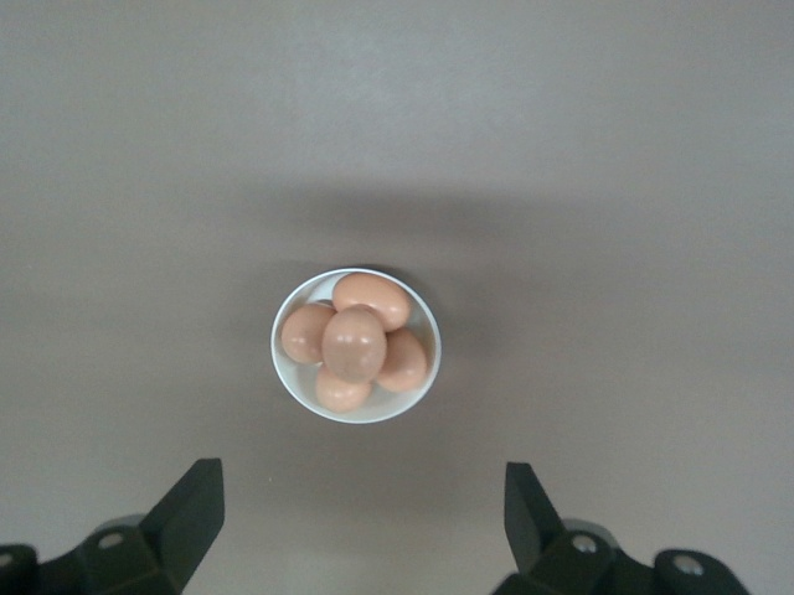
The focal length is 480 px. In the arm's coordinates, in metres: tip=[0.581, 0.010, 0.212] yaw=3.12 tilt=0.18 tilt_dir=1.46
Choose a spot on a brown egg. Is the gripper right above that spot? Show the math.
Brown egg: at (374, 291)
Spot straight below the gripper: (385, 313)
Gap right in the picture ≈ -0.007 m
Gap up in the picture ≈ 0.015 m
Picture right, in the arm's axes = (cos(yaw), sin(yaw)) = (cos(3.12), sin(3.12)) = (-1.000, 0.022)
Picture up, in the arm's axes = (-sin(yaw), cos(yaw)) = (-0.022, -1.000)
Move = gap right * picture right + gap up * picture up = -0.007 * (-1.000, 0.022) + 0.015 * (-0.022, -1.000) = (0.007, -0.015) m
New position = tip + move = (0.581, 0.010) + (0.007, -0.015) = (0.588, -0.005) m
Length of the move = sqrt(0.007^2 + (-0.015)^2) = 0.017 m
Lined up (within 0.02 m)? 0.017 < 0.02, so yes
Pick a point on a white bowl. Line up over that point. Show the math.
White bowl: at (299, 377)
Spot straight below the gripper: (385, 313)
Gap right in the picture ≈ -0.065 m
Gap up in the picture ≈ -0.053 m
Picture right, in the arm's axes = (cos(yaw), sin(yaw)) = (cos(3.12), sin(3.12)) = (-1.000, 0.022)
Picture up, in the arm's axes = (-sin(yaw), cos(yaw)) = (-0.022, -1.000)
Move = gap right * picture right + gap up * picture up = -0.065 * (-1.000, 0.022) + (-0.053) * (-0.022, -1.000) = (0.066, 0.052) m
New position = tip + move = (0.581, 0.010) + (0.066, 0.052) = (0.647, 0.062) m
Length of the move = sqrt(0.066^2 + 0.052^2) = 0.084 m
Lined up already (within 0.02 m)? 0.084 >= 0.02, so no
